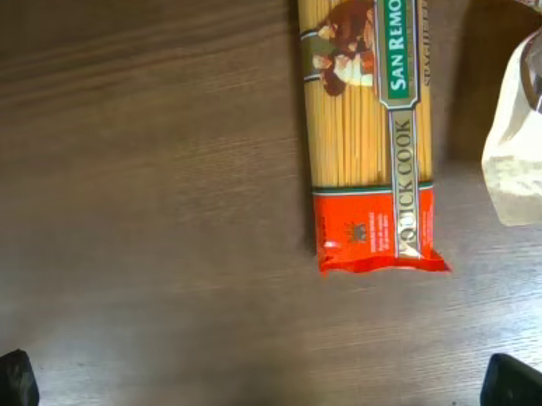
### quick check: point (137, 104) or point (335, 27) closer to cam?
point (335, 27)

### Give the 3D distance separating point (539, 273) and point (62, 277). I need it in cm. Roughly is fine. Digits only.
38

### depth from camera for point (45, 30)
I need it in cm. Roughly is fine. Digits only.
36

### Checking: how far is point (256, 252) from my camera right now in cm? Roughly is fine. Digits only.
36

